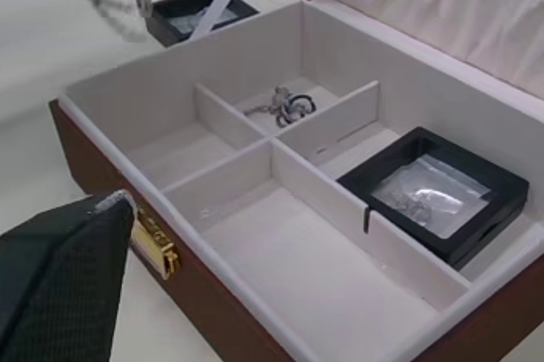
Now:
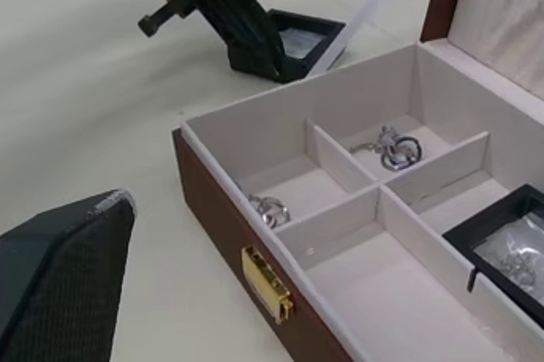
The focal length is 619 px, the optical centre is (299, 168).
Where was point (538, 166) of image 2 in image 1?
[429, 109]
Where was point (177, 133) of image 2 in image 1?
[55, 104]
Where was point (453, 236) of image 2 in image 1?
[347, 180]
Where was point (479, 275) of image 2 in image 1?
[373, 213]
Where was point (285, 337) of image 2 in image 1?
[176, 295]
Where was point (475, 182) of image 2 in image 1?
[370, 133]
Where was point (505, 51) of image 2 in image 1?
[387, 0]
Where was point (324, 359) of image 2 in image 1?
[214, 308]
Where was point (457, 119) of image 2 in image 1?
[348, 73]
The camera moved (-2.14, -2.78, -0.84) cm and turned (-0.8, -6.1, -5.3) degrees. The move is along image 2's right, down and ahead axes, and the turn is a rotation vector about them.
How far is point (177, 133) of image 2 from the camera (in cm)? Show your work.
Match in image 1: (55, 104)
Lens distortion: small
With the camera's turn undone = (55, 104) rotated by (0.8, 6.1, 5.3) degrees = (135, 79)
Parallax in y = 79 − 133 = -54 px
Pixels from centre = 79 − 168 = -89 px
Depth = (focal length × move down − pixels from centre × move ahead) ÷ parallax = (619 × (-2.78) − (-89) × (-0.84)) ÷ (-54) = (-1720.82 − 74.76) ÷ (-54) = -1795.58 ÷ (-54) = 33.3 cm
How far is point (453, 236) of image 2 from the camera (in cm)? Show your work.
Match in image 1: (347, 180)
Lens distortion: small
With the camera's turn undone = (347, 180) rotated by (0.8, 6.1, 5.3) degrees = (413, 179)
Parallax in y = 179 − 236 = -57 px
Pixels from centre = 179 − 168 = 11 px
Depth = (focal length × move down − pixels from centre × move ahead) ÷ parallax = (619 × (-2.78) − 11 × (-0.84)) ÷ (-57) = (-1720.82 − (-9.24)) ÷ (-57) = -1711.58 ÷ (-57) = 30.0 cm
